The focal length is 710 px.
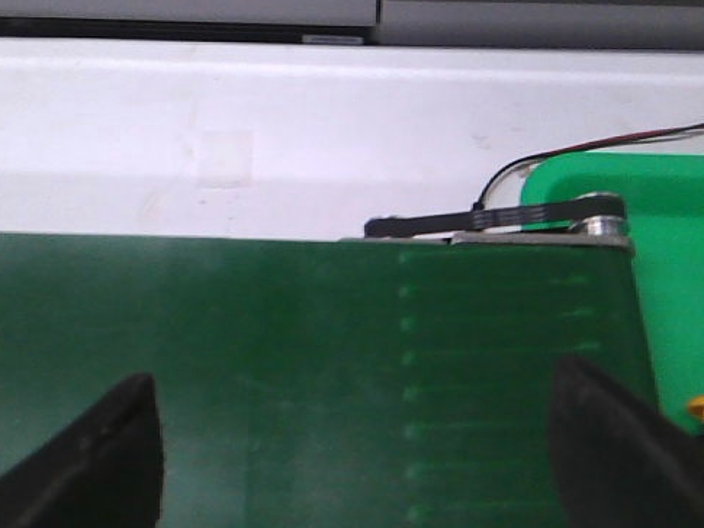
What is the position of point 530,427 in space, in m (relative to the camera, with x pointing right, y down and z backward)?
(0.069, 0.062, -0.277)

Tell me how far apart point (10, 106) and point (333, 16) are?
201 millimetres

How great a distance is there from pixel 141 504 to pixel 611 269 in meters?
0.247

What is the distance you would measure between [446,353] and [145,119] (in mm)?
241

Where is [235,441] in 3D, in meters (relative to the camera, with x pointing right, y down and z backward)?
(-0.044, 0.067, -0.274)

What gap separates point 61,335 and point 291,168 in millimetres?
163

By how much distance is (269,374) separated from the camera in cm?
28.5

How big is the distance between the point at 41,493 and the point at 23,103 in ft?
1.311

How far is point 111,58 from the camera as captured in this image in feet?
1.453

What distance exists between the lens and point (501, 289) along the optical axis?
0.301 m

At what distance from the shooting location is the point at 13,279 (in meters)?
0.302

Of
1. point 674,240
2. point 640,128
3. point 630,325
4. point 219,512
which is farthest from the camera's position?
point 640,128

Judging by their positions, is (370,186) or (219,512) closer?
(219,512)

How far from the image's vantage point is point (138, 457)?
103 mm

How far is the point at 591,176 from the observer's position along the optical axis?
14.44 inches

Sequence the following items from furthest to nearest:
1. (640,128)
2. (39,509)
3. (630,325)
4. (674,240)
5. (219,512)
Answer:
(640,128) → (674,240) → (630,325) → (219,512) → (39,509)

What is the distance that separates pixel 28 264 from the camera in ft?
0.999

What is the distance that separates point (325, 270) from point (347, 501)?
0.304 feet

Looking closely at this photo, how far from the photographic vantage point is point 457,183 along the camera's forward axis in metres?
0.402

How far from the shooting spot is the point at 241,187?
39.8 centimetres

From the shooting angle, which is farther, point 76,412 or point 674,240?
point 674,240

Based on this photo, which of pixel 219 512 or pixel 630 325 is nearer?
pixel 219 512

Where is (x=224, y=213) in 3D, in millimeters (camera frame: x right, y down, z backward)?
(-70, -28, -389)
